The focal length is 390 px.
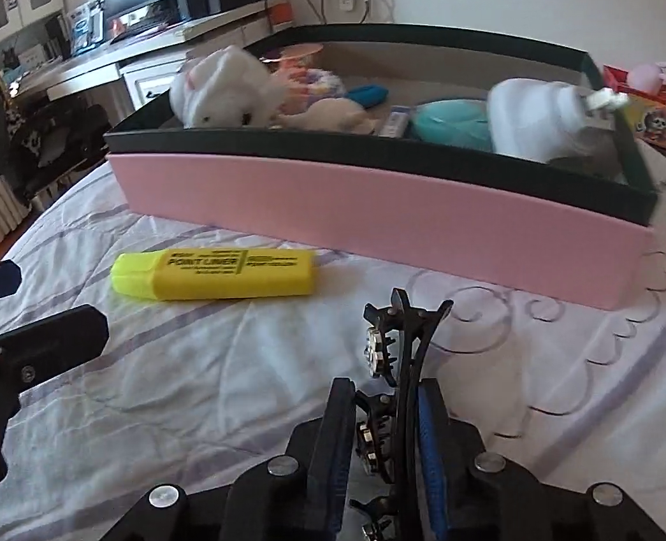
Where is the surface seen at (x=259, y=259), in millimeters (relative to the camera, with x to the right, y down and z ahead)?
(-32, -5, 169)

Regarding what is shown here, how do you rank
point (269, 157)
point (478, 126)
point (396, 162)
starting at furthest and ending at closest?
1. point (478, 126)
2. point (269, 157)
3. point (396, 162)

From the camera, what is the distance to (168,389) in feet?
0.460

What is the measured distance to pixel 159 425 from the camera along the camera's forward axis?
129 millimetres

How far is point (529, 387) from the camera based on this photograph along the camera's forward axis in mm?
120

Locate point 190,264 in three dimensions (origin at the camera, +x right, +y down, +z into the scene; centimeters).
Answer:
(-6.5, -0.3, 17.1)

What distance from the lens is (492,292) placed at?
15.3cm

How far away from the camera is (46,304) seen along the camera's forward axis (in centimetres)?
18.5

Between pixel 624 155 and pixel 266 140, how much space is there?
16.1 cm

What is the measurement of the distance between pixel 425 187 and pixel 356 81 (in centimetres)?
24.7

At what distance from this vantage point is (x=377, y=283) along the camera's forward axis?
165mm

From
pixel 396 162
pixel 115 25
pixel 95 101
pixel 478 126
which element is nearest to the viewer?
pixel 396 162

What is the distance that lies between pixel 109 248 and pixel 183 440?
0.141m

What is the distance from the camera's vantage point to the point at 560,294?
143 mm

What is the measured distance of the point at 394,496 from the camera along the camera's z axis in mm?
92

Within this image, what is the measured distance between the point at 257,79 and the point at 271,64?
0.097m

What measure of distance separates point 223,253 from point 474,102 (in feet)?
0.547

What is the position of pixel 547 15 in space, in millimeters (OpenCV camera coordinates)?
(631, -817, 901)

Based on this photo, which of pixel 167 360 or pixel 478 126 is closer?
pixel 167 360

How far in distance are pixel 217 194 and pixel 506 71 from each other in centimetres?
26.3

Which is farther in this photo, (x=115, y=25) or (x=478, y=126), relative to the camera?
(x=115, y=25)

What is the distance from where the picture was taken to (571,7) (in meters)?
0.844

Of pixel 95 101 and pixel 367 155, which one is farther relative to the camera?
pixel 95 101
